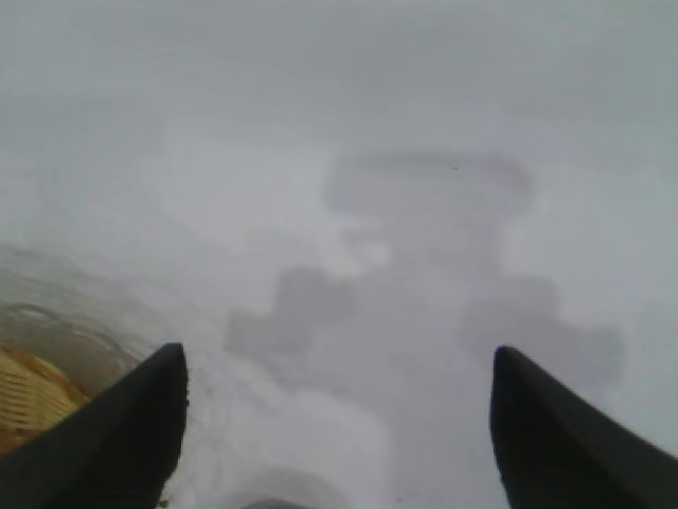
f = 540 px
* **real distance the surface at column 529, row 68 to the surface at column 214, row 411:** 8.6 inches
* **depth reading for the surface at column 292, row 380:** 10.2 inches
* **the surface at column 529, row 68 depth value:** 9.7 inches
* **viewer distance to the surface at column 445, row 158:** 9.9 inches
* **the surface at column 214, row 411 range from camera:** 10.4 inches
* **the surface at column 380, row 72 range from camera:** 10.1 inches
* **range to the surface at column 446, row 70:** 9.9 inches
